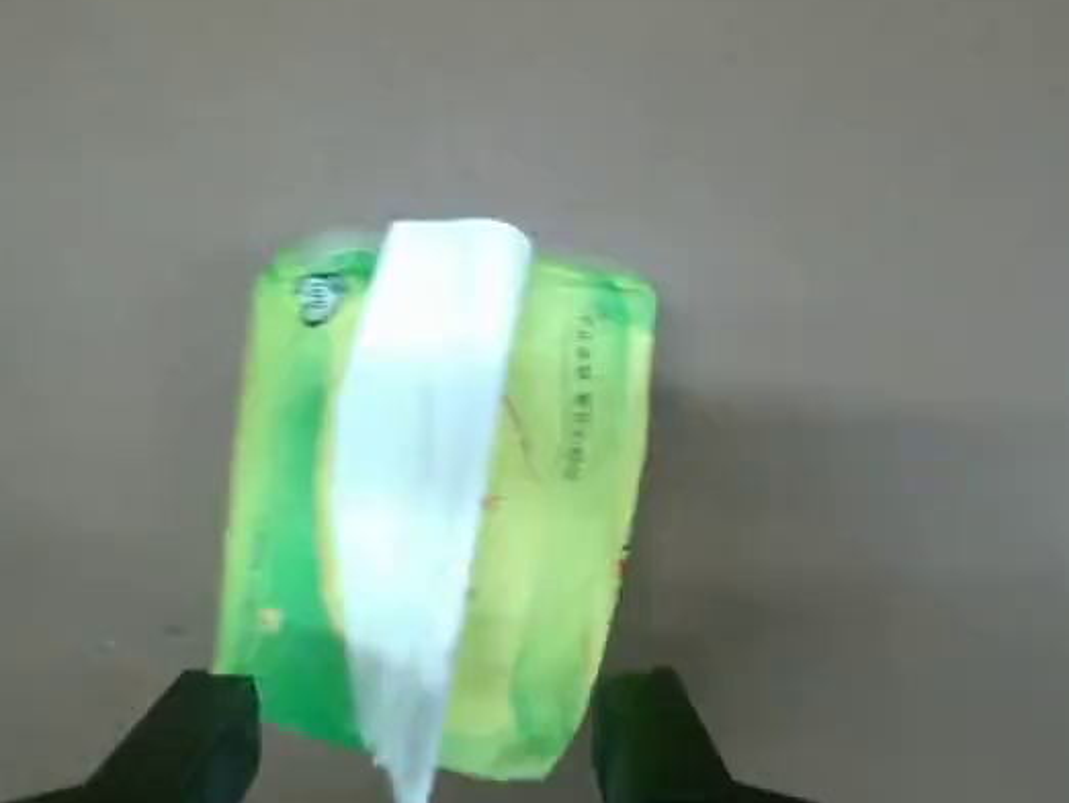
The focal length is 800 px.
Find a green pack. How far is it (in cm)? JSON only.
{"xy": [572, 427], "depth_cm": 19.3}
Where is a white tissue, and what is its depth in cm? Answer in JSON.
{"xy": [437, 330], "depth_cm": 17.7}
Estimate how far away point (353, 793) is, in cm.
26.9
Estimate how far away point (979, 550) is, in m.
0.24
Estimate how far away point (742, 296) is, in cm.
24.2
